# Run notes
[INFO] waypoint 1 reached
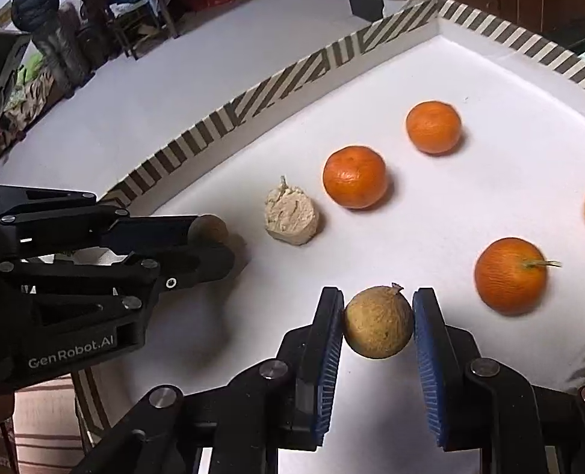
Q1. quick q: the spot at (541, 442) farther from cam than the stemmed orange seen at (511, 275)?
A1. No.

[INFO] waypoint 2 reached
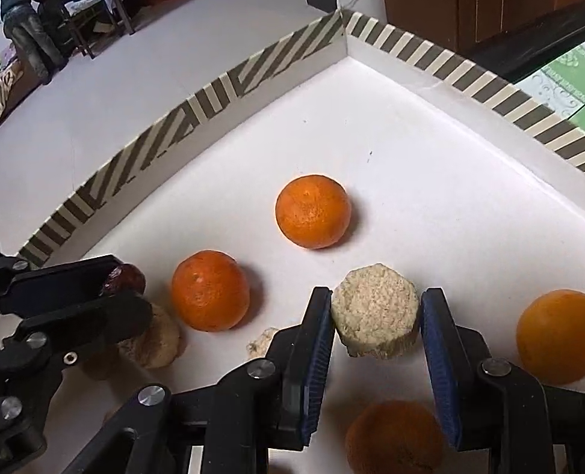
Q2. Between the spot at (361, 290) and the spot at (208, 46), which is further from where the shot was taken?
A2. The spot at (208, 46).

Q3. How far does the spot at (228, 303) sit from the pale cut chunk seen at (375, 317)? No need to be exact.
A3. About 6cm.

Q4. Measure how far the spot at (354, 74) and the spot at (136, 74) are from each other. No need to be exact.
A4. About 249cm.

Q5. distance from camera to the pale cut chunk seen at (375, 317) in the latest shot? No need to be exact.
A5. About 11cm.

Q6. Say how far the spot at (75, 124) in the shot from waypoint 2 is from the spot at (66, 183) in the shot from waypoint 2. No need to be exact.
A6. About 61cm.

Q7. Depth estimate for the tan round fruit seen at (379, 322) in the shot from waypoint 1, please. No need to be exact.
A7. About 11cm.

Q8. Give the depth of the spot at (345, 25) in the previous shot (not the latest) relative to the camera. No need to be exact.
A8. About 202cm.

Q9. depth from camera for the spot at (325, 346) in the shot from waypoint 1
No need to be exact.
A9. About 9cm.

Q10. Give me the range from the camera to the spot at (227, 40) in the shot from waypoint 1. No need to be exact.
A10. About 247cm.

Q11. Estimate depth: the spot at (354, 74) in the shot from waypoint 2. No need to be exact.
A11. About 20cm.

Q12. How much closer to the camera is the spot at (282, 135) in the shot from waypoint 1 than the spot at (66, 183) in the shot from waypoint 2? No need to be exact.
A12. 150cm.

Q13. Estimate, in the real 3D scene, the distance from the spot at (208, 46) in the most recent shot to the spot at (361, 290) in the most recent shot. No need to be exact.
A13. About 235cm.

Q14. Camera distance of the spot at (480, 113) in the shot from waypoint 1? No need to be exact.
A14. About 20cm.

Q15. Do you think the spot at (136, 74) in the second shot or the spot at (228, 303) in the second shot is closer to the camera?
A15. The spot at (228, 303) in the second shot.

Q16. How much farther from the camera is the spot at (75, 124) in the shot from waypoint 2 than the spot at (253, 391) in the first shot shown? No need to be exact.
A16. 202cm.

